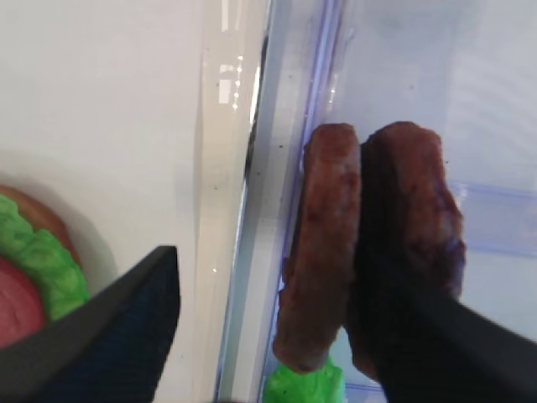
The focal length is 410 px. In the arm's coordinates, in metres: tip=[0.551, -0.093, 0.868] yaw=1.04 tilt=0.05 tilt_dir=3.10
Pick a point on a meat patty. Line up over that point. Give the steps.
Meat patty: at (317, 270)
Spot straight below the gripper: (272, 184)
Gap right in the image: about 0.013 m
Gap up in the image: about 0.008 m, after correcting for the viewing angle (in raw pixels, the point is below the landing spot)
Image right, in the arm's axes = (cos(yaw), sin(yaw)) = (cos(1.04), sin(1.04)) = (0.506, 0.862)
Image up, in the arm's axes = (-sin(yaw), cos(yaw)) = (-0.862, 0.506)
Move = gap right * image right + gap up * image up = 0.013 * (0.506, 0.862) + 0.008 * (-0.862, 0.506) = (0.000, 0.015) m
New position = tip + move = (0.551, -0.093) + (0.000, 0.015) = (0.551, -0.078) m
Length of the move = sqrt(0.000^2 + 0.015^2) = 0.015 m
Lined up before the move (within 0.02 m)? 0.015 < 0.02, so yes
